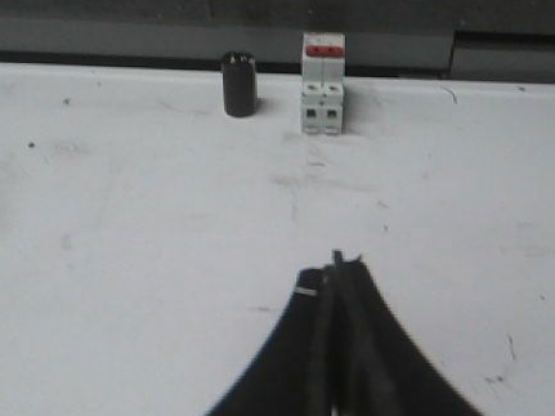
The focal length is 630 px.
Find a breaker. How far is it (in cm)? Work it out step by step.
Position in the image: (323, 49)
Edges: (323, 34), (323, 133)
Size in the image = 133 − 34 = 99 px
Actual size ≈ 8.5 cm
Distance = focal length × actual size / size in the image = 630 × 8.5 / 99 = 54.1 cm
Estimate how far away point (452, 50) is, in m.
0.614
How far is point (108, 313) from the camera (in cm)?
39.6
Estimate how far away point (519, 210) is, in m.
0.481
